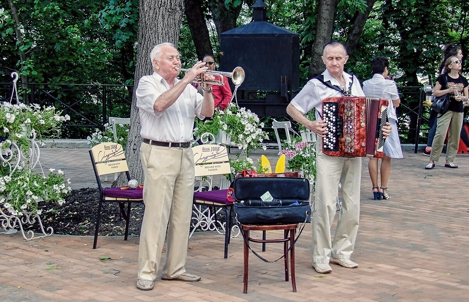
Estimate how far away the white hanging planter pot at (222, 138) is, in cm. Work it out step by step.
Endpoints: (215, 137), (230, 137)
Actual size ≈ 19.0 cm
Size in pixels = 230 - 215 = 15 px
Focal length ≈ 640 px
Depth = focal length × actual size / size in pixels = 640 × 19.0 / 15 = 810.7 cm
